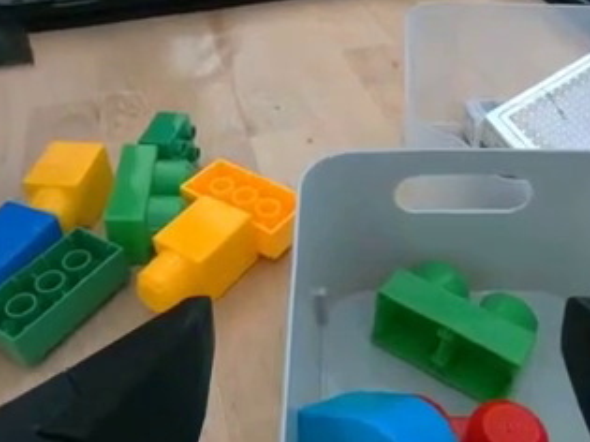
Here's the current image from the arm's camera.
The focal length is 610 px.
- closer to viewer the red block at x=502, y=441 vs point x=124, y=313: red block at x=502, y=441
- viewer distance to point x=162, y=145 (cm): 34.1
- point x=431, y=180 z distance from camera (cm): 26.4
